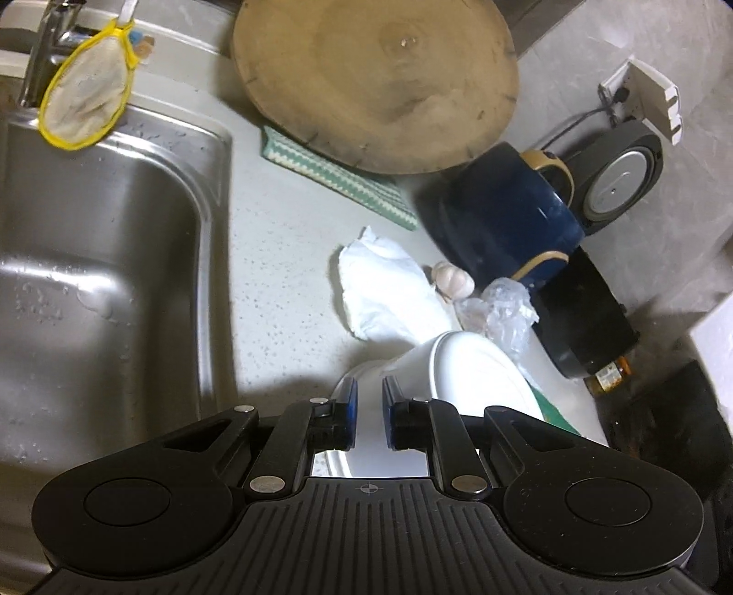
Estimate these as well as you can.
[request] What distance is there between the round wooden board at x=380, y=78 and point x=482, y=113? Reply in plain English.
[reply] In the real scene, the round wooden board at x=380, y=78 and point x=482, y=113 are separated by 16.0 cm, point to point.
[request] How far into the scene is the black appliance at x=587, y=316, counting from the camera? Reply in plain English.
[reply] Along the camera's viewing axis, the black appliance at x=587, y=316 is 51.3 cm out.
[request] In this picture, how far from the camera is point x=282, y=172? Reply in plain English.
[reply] The depth of point x=282, y=172 is 33.3 cm.
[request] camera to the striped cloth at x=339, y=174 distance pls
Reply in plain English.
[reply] Measured from the camera, the striped cloth at x=339, y=174 is 37.8 cm away.
